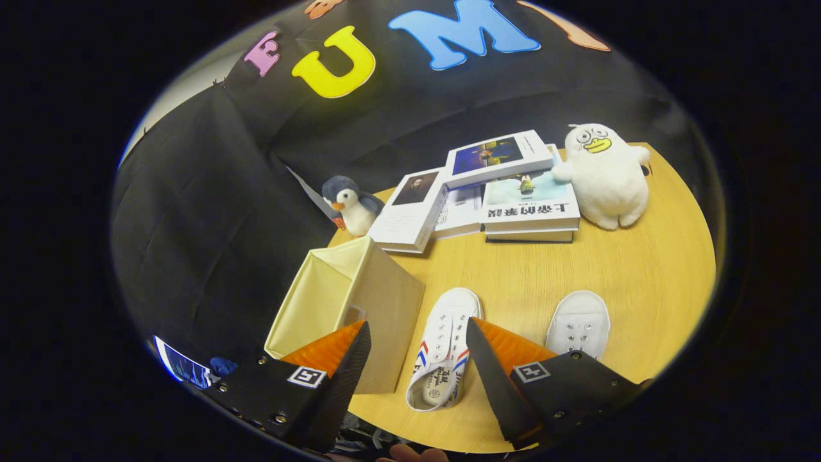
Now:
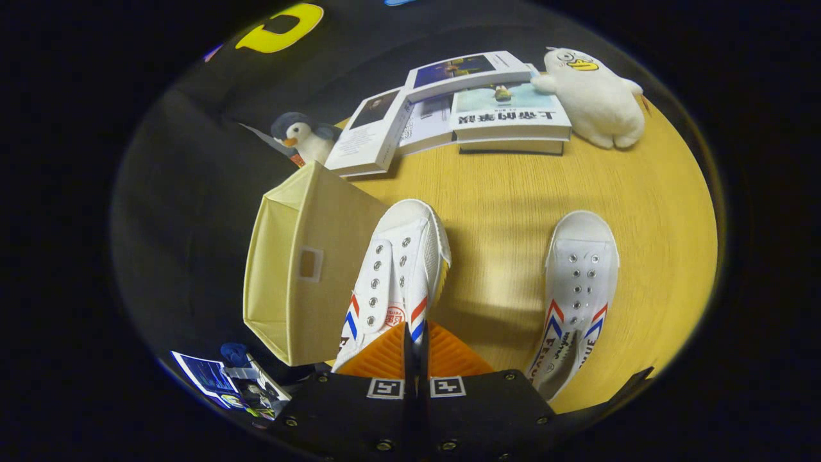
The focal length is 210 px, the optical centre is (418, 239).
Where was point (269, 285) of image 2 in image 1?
[297, 328]
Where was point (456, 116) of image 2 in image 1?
[486, 208]
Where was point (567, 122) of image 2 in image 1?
[577, 213]
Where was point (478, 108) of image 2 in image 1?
[505, 201]
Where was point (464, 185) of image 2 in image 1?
[486, 269]
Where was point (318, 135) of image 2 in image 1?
[363, 205]
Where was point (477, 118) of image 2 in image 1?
[503, 212]
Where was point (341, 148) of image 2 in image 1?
[383, 223]
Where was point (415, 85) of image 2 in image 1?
[454, 170]
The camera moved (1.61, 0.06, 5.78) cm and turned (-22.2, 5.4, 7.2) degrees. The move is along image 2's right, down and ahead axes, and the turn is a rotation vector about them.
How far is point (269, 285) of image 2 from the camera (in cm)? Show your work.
Match in image 1: (297, 328)
Lens distortion: too large to triangulate
Depth ~ 29.4 cm
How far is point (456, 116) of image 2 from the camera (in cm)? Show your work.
Match in image 1: (486, 208)
Lens distortion: too large to triangulate
Depth ~ 25.3 cm
